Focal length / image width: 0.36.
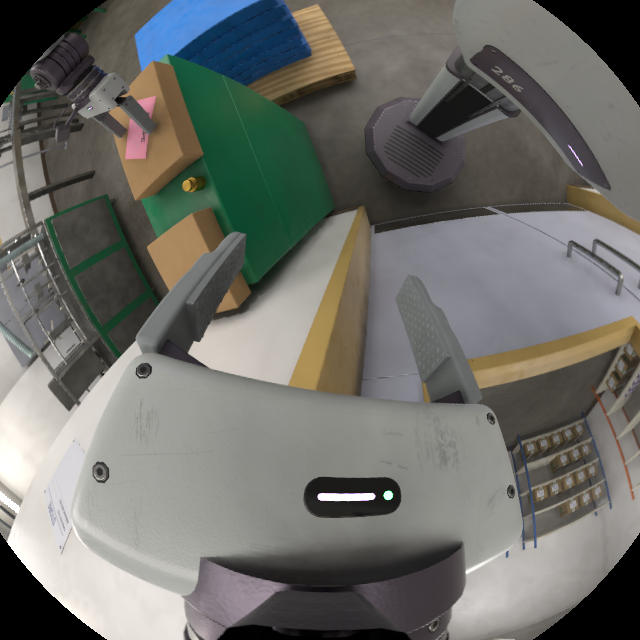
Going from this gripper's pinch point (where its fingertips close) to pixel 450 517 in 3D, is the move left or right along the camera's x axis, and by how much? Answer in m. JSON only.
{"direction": "right", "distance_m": 0.023}

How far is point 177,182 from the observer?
351 mm

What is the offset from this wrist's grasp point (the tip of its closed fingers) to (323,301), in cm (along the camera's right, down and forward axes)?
(0.1, 0.4, 22.6)

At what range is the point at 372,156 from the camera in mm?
941

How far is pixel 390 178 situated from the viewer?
3.256 feet

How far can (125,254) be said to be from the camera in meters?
1.65

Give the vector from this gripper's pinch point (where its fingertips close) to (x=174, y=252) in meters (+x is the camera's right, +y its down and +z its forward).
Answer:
(-0.291, -0.100, 0.239)

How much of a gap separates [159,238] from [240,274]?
0.632 feet

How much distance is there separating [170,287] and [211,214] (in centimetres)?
19.0

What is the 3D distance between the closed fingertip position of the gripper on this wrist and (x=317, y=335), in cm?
16.1

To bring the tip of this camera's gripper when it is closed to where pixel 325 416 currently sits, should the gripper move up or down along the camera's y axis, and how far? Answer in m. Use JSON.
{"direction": "down", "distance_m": 0.053}

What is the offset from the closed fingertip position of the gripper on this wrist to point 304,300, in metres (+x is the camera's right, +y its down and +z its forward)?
(-0.031, -0.001, 0.263)

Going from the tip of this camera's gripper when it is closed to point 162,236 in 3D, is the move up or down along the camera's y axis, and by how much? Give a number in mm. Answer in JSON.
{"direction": "up", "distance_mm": 132}

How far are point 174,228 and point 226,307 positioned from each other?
0.620 feet

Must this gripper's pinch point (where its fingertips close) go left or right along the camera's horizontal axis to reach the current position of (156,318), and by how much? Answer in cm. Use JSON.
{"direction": "left", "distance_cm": 6.0}

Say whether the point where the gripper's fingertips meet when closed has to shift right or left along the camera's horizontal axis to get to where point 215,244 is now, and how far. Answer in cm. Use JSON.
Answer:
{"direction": "left", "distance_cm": 19.7}

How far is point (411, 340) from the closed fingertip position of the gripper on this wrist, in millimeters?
68

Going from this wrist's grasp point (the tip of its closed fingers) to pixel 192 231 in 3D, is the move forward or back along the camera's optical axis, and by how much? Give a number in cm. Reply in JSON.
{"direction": "forward", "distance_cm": 20.6}

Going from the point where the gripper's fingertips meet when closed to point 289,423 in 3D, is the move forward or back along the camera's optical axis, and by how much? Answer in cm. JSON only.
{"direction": "back", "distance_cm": 10.0}

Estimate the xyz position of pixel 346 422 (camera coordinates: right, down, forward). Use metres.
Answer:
(0.006, 0.021, 0.045)
